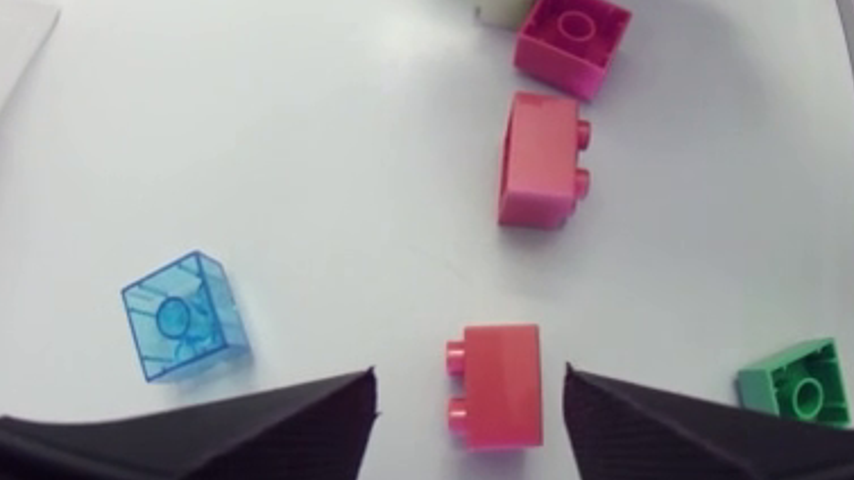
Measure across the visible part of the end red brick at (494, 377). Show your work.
Physical size ≈ 3.2 cm
Edge pixels: (494, 327), (494, 449)
Size in pixels = 449 − 327 = 122 px
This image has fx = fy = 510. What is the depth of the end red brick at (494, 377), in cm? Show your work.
Distance from the camera = focal length × physical size / size in pixels = 510 × 3.2 / 122 = 13.4 cm
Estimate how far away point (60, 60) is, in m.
0.183
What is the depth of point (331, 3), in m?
0.188
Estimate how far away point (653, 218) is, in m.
0.169
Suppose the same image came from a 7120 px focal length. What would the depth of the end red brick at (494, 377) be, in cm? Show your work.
Distance from the camera = focal length × physical size / size in pixels = 7120 × 3.2 / 122 = 186.8 cm
